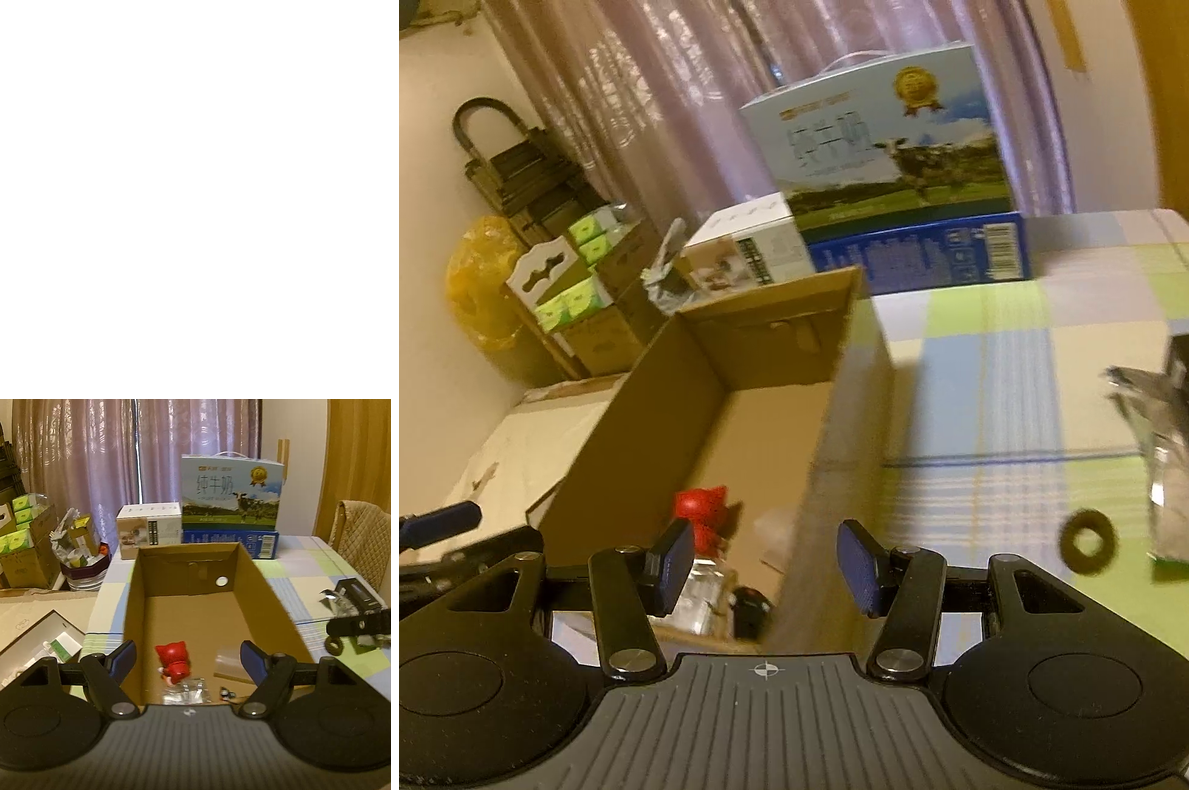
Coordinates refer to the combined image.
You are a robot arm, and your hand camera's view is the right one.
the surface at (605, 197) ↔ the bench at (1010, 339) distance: 1.9 m.
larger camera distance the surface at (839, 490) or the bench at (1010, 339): The bench at (1010, 339).
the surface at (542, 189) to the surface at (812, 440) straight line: 1.8 m.
